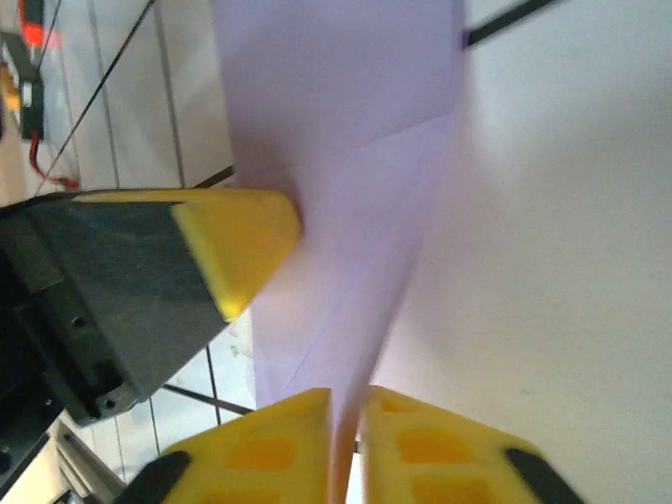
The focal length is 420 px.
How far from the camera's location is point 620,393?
0.245 ft

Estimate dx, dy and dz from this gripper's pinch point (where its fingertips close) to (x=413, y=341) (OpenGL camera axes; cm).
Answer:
(1.8, 1.2, -1.5)

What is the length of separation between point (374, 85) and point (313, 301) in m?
0.068

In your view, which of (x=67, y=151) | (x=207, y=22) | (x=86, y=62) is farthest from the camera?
(x=67, y=151)

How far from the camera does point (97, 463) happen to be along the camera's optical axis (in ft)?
1.371

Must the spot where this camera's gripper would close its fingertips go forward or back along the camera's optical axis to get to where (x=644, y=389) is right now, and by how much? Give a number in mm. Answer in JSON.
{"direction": "back", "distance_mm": 21}

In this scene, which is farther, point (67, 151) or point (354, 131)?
point (67, 151)

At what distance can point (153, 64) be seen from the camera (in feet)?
0.690

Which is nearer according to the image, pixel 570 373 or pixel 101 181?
pixel 570 373

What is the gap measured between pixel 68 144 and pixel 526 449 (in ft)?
1.383

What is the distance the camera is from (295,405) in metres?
0.081

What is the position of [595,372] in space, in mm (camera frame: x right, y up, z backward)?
(49, -22, -77)

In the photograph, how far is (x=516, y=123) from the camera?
0.083m

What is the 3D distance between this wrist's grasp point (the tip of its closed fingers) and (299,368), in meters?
0.055

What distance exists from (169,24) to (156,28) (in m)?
0.015

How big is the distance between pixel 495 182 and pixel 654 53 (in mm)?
32

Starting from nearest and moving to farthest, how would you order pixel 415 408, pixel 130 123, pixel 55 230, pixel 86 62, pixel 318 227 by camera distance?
pixel 415 408 < pixel 55 230 < pixel 318 227 < pixel 130 123 < pixel 86 62

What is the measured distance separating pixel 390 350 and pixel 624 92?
0.078 meters

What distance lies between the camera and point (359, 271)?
0.392 ft

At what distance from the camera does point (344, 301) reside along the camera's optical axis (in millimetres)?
125

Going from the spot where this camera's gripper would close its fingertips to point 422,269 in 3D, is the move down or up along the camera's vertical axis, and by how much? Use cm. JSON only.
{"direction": "up", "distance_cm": 3.1}

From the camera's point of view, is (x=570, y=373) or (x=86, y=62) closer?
(x=570, y=373)

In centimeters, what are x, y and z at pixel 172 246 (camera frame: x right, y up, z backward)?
(-4.2, 0.3, -10.6)

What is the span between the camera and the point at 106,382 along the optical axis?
11.9cm

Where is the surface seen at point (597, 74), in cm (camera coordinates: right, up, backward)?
(4.6, 3.2, -7.2)

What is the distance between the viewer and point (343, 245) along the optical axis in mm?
123

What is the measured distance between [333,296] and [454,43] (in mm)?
75
